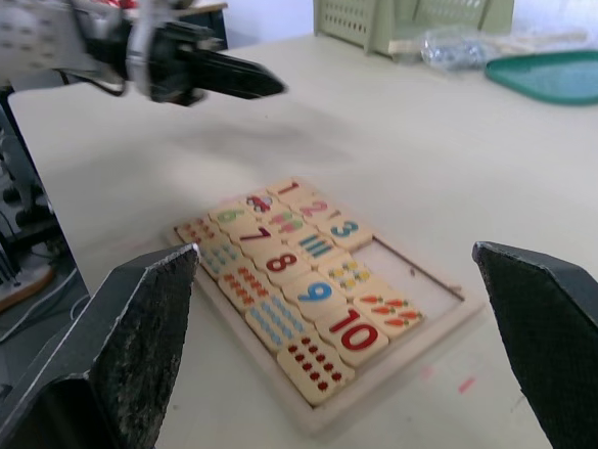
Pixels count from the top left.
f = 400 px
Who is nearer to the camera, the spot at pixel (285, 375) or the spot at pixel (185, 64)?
The spot at pixel (285, 375).
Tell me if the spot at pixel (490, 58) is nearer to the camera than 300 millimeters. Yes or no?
No.
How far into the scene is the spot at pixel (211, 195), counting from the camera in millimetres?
349 millimeters.
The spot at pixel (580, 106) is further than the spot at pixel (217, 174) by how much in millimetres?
95 millimeters.
